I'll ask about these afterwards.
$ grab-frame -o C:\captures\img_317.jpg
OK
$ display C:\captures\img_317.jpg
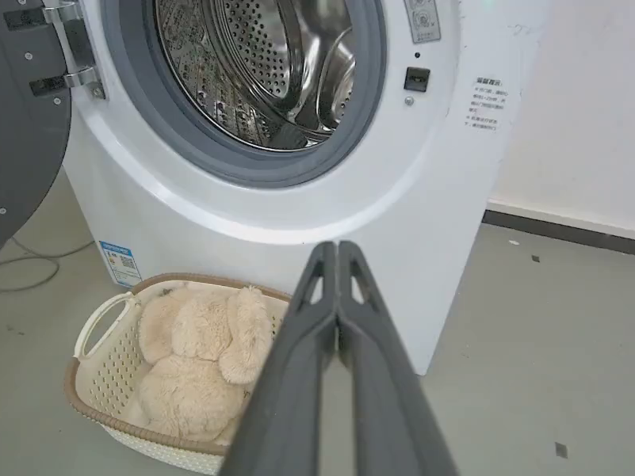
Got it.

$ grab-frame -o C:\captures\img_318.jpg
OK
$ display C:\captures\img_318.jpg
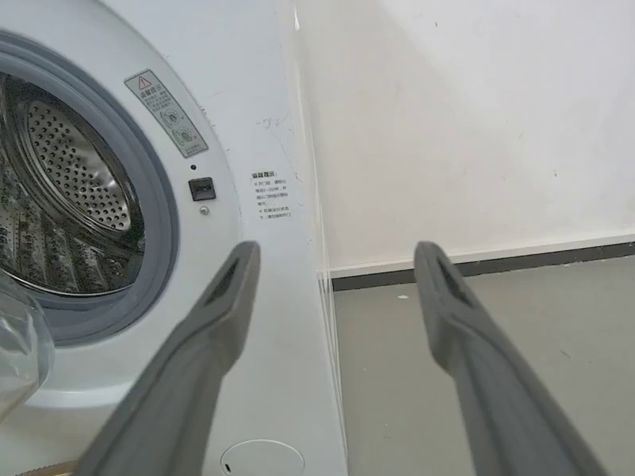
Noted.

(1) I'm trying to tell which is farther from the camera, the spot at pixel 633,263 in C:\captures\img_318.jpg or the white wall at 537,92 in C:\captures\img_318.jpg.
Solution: spot at pixel 633,263 in C:\captures\img_318.jpg
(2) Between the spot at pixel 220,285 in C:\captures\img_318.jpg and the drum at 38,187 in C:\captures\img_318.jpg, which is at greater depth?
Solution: drum at 38,187 in C:\captures\img_318.jpg
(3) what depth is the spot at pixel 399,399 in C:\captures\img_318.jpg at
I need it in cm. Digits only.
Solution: 69.8
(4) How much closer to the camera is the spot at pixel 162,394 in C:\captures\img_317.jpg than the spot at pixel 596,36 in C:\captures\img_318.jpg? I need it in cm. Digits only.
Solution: 19.1
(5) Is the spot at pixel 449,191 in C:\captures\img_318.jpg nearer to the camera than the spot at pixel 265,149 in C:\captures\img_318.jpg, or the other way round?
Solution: spot at pixel 265,149 in C:\captures\img_318.jpg
